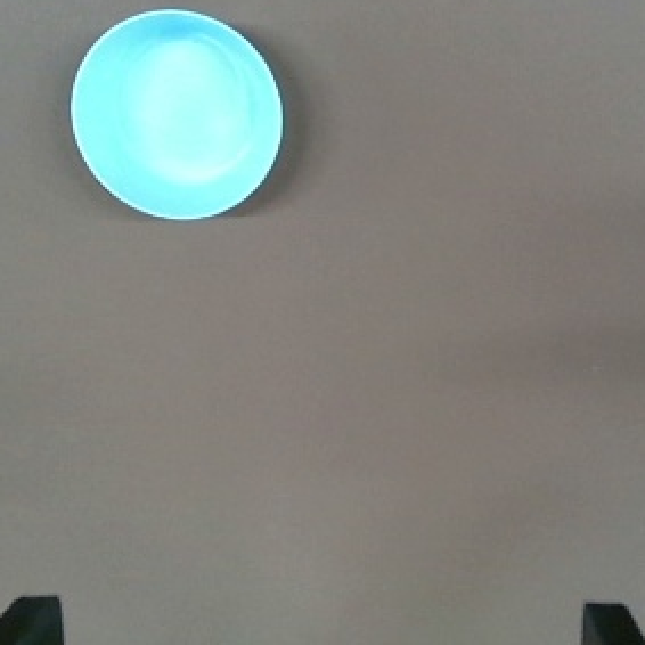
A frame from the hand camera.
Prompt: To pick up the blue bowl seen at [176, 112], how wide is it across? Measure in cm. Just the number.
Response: 12.3

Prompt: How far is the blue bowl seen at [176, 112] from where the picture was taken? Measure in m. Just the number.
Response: 0.548

